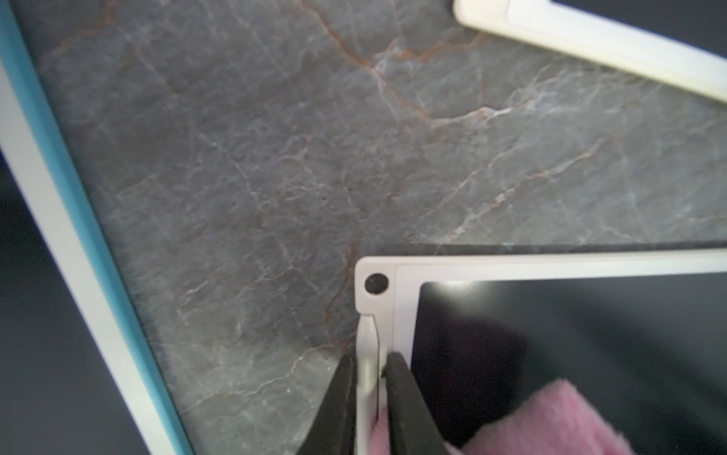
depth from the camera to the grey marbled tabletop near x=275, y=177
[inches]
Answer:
3.0 in
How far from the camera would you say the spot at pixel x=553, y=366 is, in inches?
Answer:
4.0 in
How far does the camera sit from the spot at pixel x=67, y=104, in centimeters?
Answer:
6.6 cm
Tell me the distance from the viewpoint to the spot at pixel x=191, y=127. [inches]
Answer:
2.7 in
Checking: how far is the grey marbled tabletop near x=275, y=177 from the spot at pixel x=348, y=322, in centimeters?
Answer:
5.3 cm
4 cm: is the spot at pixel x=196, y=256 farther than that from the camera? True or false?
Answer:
true
